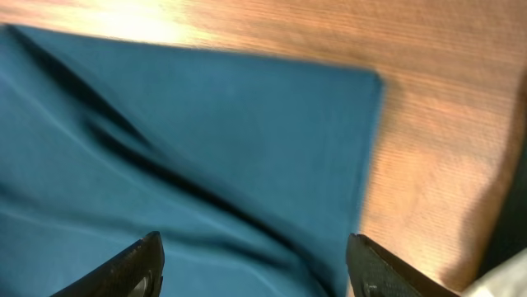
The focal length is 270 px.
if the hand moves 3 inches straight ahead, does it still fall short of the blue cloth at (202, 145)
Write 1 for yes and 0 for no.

1

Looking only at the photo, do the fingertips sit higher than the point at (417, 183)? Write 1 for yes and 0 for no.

0

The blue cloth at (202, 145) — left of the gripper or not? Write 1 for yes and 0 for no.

1

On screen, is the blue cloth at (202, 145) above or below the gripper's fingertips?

above

